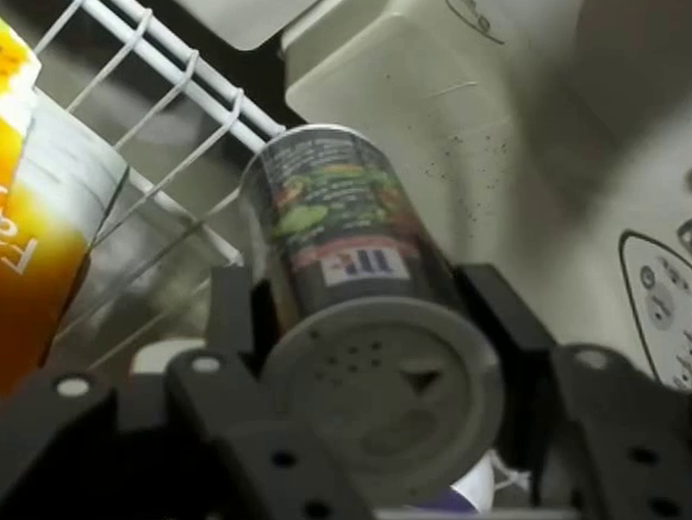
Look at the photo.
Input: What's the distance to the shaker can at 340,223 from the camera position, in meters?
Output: 0.162
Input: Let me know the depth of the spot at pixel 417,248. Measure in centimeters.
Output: 16.1
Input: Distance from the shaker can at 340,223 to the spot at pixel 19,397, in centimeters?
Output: 7.0
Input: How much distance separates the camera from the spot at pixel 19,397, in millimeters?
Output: 112
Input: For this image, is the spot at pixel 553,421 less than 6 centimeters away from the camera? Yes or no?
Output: No.
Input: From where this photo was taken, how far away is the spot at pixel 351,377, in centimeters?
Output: 14.6
